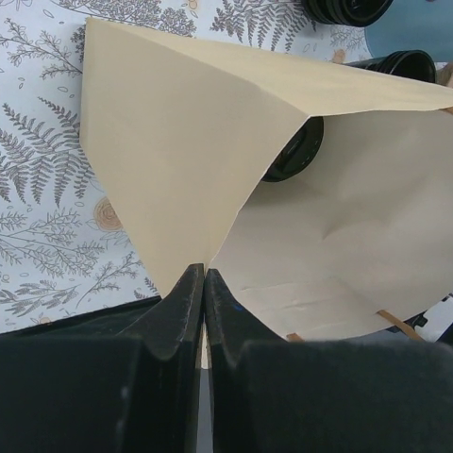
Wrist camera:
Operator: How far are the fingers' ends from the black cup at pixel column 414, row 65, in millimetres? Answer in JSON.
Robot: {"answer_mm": 376}
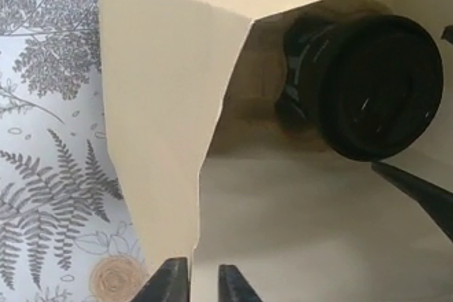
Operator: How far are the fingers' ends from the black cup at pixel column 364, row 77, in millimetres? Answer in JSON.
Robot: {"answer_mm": 176}
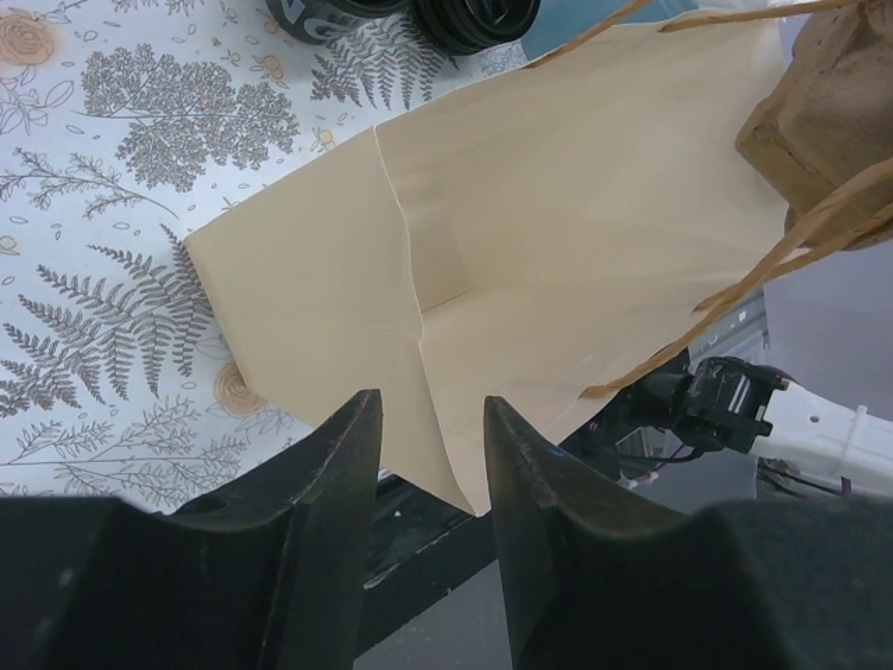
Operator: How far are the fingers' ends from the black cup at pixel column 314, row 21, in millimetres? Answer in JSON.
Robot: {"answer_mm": 307}
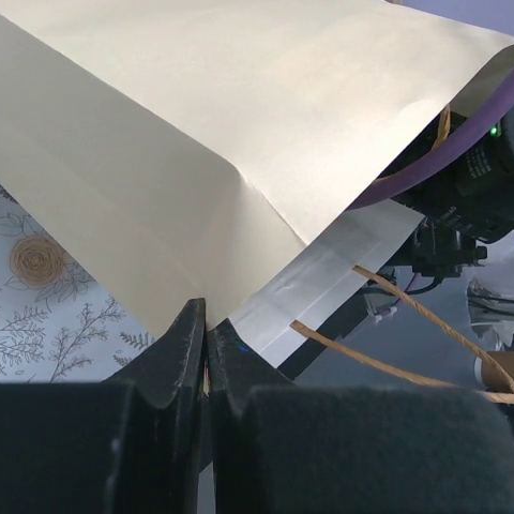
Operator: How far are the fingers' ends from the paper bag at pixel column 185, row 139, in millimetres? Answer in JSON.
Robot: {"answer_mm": 60}
